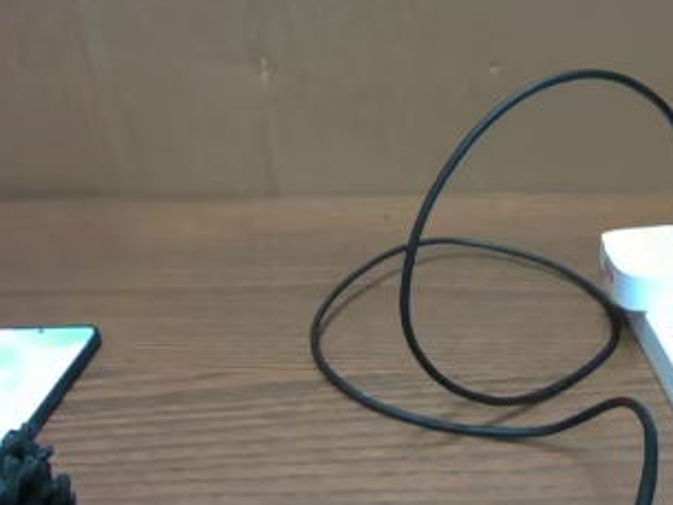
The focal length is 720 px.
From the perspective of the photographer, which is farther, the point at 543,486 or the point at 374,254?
the point at 374,254

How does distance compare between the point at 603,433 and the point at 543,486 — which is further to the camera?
the point at 603,433

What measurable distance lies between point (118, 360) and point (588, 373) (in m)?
0.277

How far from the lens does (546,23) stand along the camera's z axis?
53.3 cm

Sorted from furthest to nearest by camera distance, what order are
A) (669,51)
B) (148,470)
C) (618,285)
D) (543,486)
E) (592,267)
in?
(669,51) > (592,267) > (618,285) > (148,470) > (543,486)

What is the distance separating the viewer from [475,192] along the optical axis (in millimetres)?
612

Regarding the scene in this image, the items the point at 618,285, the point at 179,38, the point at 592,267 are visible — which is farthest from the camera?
the point at 179,38

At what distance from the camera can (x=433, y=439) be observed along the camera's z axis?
0.359m

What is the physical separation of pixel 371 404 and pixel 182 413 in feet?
0.336

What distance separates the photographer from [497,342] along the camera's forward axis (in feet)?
1.380

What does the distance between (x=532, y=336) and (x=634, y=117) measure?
242mm

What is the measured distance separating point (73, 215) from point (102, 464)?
1.087 ft

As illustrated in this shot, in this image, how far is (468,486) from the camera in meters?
0.330

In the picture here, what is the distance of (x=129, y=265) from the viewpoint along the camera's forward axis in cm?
56.1

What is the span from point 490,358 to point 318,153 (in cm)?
28.0

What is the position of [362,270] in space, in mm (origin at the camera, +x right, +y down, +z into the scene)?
(20, 12, 500)

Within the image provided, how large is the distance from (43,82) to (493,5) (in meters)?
0.387

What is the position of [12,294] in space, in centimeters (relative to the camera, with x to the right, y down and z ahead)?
(-22.7, 2.9, 54.3)

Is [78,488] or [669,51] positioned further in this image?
[669,51]

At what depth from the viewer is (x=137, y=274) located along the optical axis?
1.799 ft

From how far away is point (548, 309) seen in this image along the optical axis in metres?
0.444

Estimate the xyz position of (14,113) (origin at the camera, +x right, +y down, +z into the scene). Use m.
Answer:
(-0.278, -0.123, 0.662)

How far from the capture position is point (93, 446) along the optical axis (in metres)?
0.389
